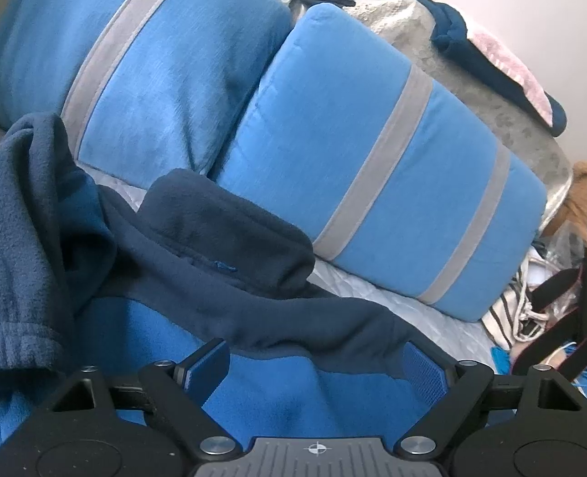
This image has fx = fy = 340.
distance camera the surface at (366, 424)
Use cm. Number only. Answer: 27.7
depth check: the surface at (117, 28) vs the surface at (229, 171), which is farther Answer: surface at (229, 171)
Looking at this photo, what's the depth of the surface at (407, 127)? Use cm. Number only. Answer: 42.8
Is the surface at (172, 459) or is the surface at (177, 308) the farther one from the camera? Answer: surface at (177, 308)
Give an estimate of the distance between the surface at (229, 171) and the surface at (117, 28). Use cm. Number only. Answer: 23.5
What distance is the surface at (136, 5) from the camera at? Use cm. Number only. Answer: 28.7
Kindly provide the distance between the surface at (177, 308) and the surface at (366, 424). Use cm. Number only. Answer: 20.0
